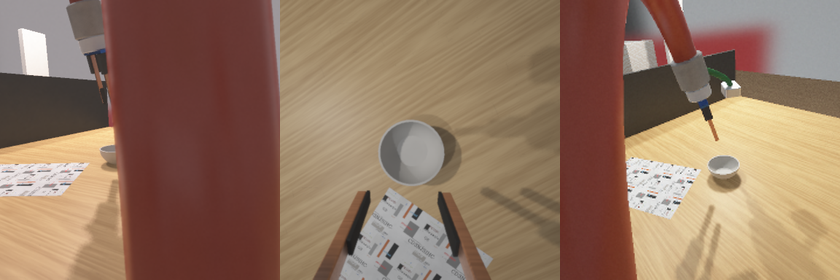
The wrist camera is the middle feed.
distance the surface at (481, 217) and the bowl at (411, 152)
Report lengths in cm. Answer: 16.0 cm
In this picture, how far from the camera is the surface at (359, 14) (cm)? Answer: 26.3 cm
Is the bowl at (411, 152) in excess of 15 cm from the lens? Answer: Yes
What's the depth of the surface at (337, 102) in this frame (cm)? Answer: 26.5 cm
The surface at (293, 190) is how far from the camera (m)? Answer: 0.268 m
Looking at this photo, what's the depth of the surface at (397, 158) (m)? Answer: 0.259 m
